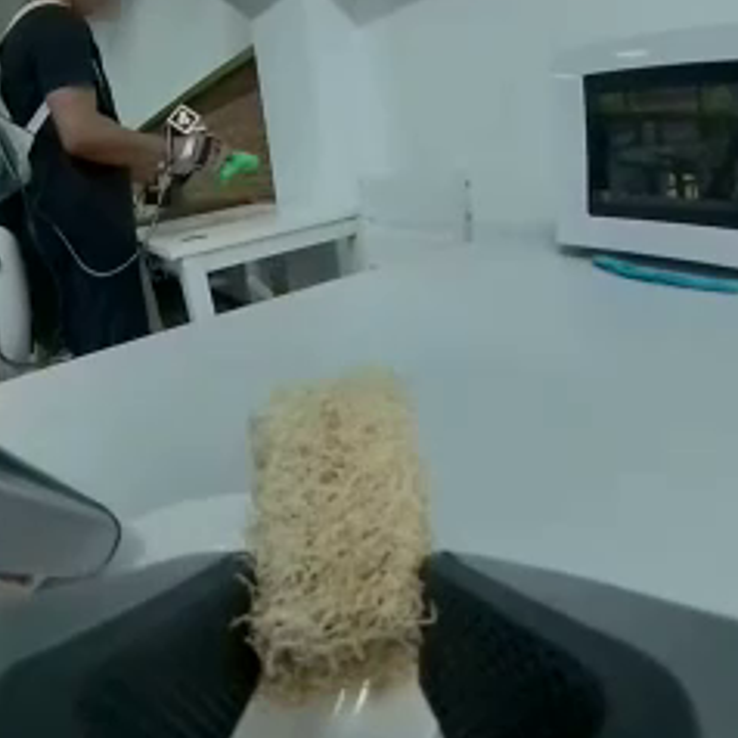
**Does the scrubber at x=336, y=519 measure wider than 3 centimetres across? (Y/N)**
Y

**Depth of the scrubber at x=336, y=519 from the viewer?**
Roughly 10.0 centimetres.

